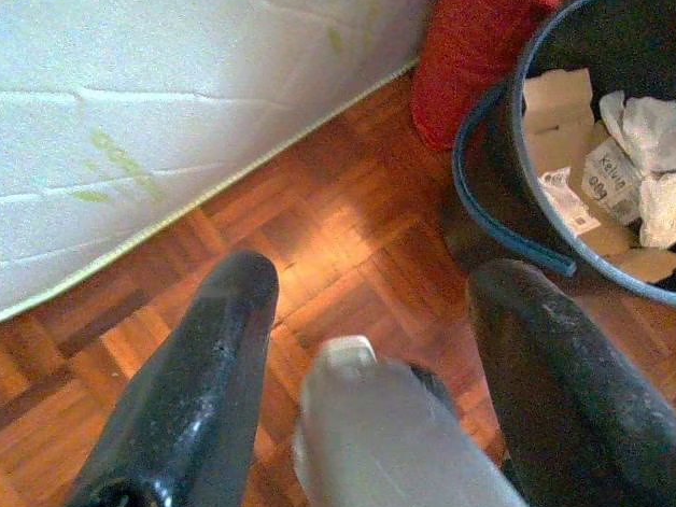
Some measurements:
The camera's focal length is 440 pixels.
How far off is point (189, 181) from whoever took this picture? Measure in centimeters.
Estimated at 52.7 cm.
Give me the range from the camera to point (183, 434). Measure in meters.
0.054 m from the camera.
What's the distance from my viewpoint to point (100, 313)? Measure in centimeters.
Depth: 55.1 cm.
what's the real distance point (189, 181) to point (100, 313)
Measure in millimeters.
Roughly 204 mm in a straight line.
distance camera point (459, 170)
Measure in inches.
That's 17.4 in.
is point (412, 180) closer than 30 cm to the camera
No.
